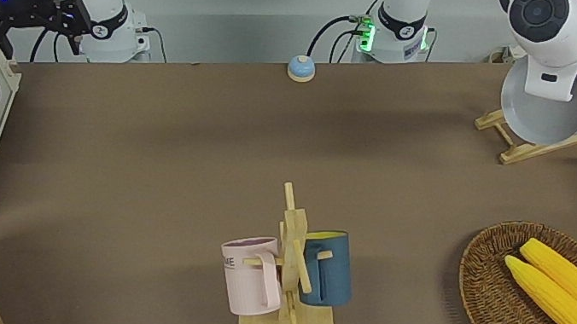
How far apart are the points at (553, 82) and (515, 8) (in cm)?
16.7
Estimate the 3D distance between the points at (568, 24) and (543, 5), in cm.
3.9
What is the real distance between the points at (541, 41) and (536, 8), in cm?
4.2
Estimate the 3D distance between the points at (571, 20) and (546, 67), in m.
0.140
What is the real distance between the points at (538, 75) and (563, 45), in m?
0.115
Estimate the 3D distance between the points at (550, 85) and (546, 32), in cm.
15.0
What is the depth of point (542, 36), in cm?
66.9
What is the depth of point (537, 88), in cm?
79.9
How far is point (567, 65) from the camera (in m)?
0.762
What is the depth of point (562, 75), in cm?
77.3
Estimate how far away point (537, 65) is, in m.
0.792
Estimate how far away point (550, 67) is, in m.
0.778
